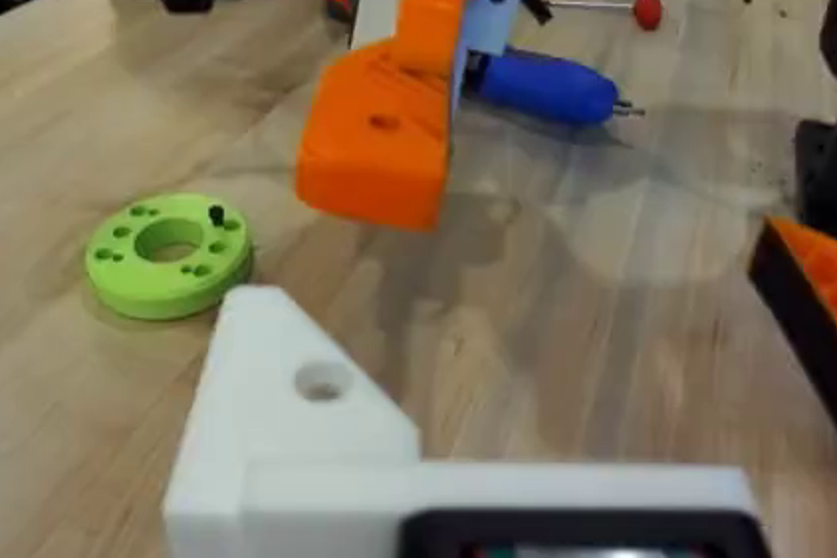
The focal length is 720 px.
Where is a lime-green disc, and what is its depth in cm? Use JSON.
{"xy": [169, 257], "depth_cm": 41.7}
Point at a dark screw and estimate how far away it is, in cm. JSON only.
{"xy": [217, 215], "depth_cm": 41.1}
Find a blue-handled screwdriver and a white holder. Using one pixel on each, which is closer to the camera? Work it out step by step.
Blue-handled screwdriver: pixel (552, 86), depth ≈ 53.2 cm
White holder: pixel (292, 419), depth ≈ 11.4 cm
Comparison: 11.4 < 53.2
Answer: white holder
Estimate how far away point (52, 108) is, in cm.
54.7
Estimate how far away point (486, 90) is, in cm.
56.1
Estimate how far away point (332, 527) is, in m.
0.099
